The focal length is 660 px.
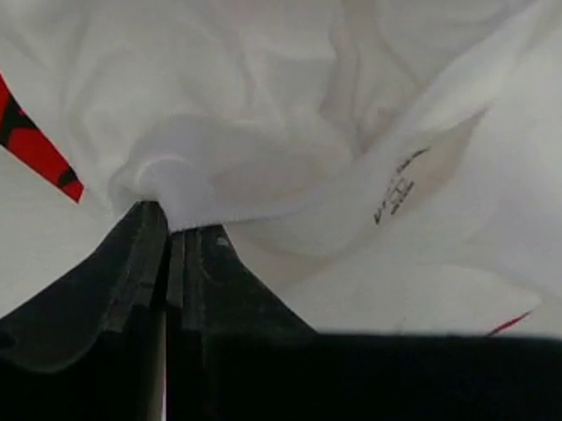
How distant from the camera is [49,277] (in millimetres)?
343

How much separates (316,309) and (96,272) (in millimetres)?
237

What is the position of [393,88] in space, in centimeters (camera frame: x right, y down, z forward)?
(5.2, -5.8, 31.4)

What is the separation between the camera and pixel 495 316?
0.357 metres

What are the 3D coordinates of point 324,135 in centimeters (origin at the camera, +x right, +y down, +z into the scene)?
(1.9, -3.4, 29.7)

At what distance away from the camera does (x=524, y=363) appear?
3.6cm

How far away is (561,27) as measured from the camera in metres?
0.249

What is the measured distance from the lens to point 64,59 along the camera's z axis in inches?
11.19

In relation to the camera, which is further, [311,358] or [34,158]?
[34,158]

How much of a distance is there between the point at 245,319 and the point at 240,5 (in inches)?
9.08

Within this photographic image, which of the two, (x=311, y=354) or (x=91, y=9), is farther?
(x=91, y=9)

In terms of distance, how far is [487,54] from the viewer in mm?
245

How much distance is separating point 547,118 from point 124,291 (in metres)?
0.221

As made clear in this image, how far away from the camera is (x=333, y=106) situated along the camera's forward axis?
0.303m

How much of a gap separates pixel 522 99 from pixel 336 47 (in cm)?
8.6

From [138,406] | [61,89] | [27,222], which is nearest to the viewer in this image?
[138,406]

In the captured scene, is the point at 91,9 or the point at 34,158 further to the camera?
the point at 34,158

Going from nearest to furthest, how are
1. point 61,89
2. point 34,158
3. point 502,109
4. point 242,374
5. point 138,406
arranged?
point 242,374 → point 138,406 → point 502,109 → point 61,89 → point 34,158

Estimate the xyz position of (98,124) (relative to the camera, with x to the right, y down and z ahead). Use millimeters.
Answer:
(-82, -38, 284)

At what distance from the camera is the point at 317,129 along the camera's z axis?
29.6 cm

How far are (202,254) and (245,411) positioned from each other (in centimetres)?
7.6

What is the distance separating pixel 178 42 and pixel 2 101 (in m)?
0.093

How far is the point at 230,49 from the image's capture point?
11.22 inches
